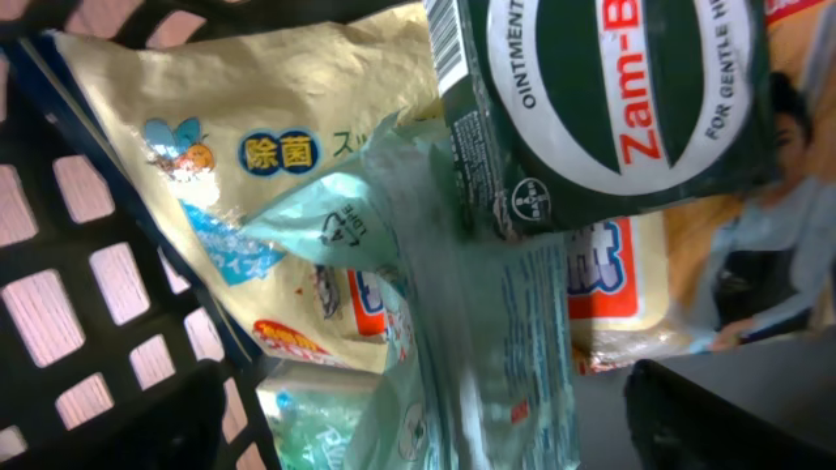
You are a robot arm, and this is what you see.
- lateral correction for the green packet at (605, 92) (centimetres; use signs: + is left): -3.7
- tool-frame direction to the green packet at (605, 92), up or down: up
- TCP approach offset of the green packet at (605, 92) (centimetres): 1.6
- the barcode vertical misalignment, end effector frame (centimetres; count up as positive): 6.7
